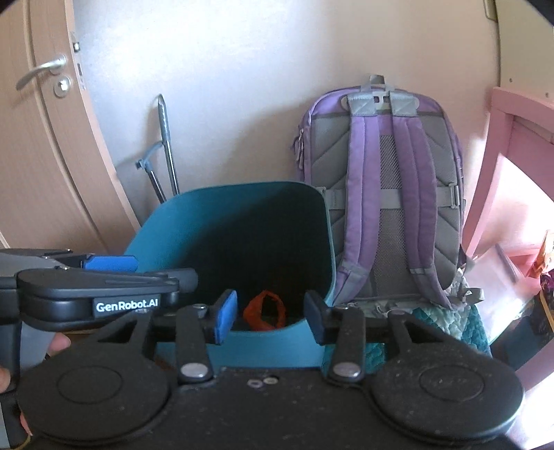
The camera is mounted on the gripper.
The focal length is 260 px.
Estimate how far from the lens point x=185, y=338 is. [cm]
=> 7.0 centimeters
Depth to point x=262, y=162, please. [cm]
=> 59.3 centimeters
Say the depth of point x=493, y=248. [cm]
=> 61.6 centimeters
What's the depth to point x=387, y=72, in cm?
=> 42.0 centimeters
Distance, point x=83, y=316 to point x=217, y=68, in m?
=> 0.541 meters
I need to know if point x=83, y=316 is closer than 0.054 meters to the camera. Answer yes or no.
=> no
